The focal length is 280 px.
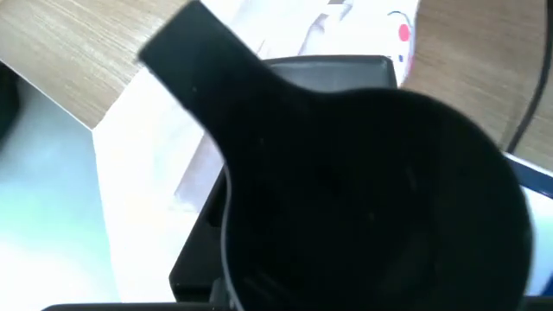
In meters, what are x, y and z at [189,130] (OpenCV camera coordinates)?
(-0.084, -0.023, 0.278)

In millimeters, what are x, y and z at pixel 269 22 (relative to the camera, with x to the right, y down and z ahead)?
(-5, -131, 279)

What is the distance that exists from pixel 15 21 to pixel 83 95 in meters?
0.22

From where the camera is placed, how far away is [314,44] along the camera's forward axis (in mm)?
292

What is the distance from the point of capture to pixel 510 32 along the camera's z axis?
256 mm

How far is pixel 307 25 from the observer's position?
0.955ft

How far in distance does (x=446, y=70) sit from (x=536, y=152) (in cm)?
10.0

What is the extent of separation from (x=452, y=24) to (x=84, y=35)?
45.8 cm

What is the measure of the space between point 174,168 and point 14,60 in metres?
0.35

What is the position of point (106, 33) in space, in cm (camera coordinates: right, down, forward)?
(-22.9, -16.5, 38.2)

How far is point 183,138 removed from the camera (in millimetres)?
278

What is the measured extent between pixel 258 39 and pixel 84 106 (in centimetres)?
24.7

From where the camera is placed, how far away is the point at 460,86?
25.4 cm

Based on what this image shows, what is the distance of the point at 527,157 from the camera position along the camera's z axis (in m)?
0.23

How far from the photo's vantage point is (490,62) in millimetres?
254

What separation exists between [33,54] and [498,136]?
585 millimetres

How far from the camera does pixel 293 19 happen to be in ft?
0.95

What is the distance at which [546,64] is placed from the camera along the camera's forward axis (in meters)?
0.24
